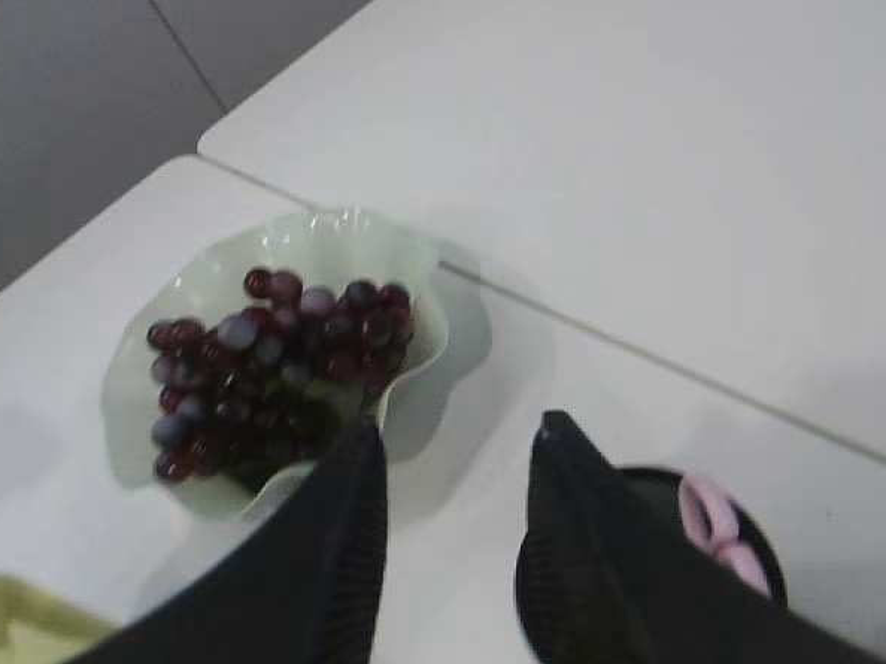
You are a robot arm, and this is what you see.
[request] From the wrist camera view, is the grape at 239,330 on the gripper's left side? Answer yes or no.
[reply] Yes
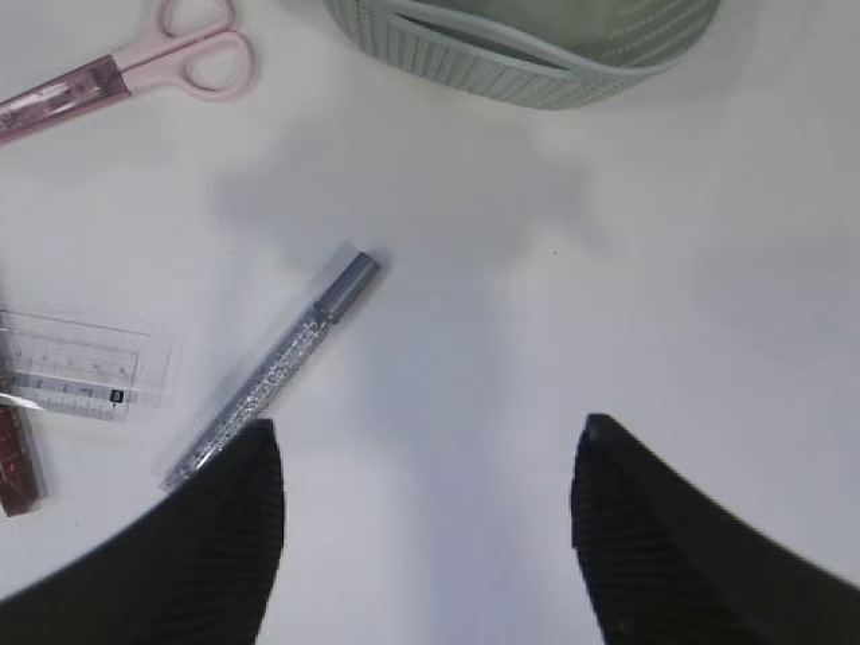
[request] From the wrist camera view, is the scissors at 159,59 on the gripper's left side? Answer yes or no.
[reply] Yes
